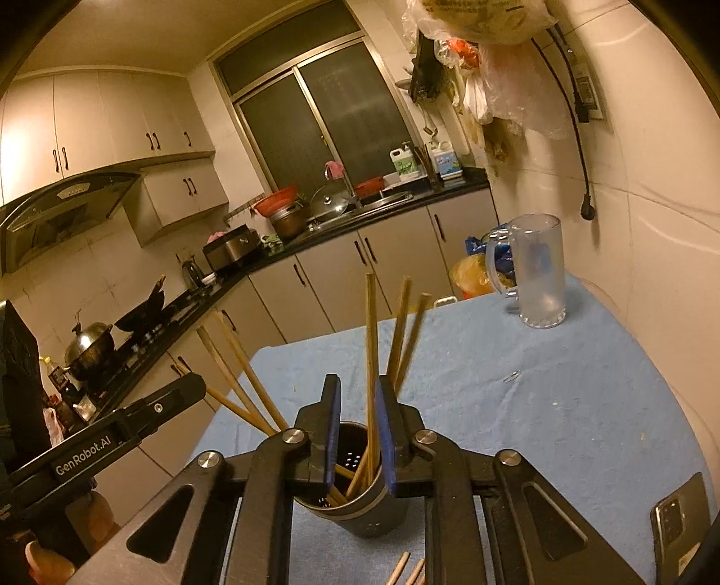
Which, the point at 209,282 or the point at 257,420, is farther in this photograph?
the point at 209,282

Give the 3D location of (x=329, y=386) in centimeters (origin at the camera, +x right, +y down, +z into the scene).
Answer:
(-1.0, 3.1, 11.0)

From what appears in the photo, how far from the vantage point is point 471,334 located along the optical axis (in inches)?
15.64

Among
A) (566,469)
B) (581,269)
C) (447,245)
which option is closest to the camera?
(566,469)

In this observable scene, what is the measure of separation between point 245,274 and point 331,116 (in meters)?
1.236

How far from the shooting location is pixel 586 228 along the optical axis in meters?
0.445

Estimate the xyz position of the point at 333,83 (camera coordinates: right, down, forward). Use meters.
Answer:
(-0.150, -1.588, 1.437)

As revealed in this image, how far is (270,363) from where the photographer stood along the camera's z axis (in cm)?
56.0

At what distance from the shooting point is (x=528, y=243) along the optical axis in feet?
0.960

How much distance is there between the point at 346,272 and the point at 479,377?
47.03 inches

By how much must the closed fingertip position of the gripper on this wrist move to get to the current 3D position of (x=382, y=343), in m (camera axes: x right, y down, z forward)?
(0.046, 0.019, 0.341)

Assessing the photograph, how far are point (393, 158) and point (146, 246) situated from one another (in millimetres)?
1720

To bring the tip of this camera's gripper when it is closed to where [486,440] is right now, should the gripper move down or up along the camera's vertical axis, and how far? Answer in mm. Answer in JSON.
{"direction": "down", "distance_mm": 99}

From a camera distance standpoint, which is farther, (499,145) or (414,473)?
(499,145)

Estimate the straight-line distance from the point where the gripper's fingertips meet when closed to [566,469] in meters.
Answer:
0.227

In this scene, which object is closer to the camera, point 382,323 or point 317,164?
point 382,323

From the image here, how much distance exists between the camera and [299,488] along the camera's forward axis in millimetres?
63

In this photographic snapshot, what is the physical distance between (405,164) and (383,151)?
0.194 meters

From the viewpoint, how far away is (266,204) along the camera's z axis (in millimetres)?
1654

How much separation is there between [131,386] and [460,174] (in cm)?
192.7

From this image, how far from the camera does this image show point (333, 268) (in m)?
1.462

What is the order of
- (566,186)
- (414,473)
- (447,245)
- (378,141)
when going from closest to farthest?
(414,473) < (566,186) < (447,245) < (378,141)

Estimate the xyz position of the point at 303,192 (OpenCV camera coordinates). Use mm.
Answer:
(-372, -866, 1875)

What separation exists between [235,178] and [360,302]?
53.47 inches

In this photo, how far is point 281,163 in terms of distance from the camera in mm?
1781

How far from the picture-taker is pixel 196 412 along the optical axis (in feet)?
3.211

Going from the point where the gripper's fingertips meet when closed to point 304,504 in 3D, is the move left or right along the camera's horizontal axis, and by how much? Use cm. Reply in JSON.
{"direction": "left", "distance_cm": 3.6}
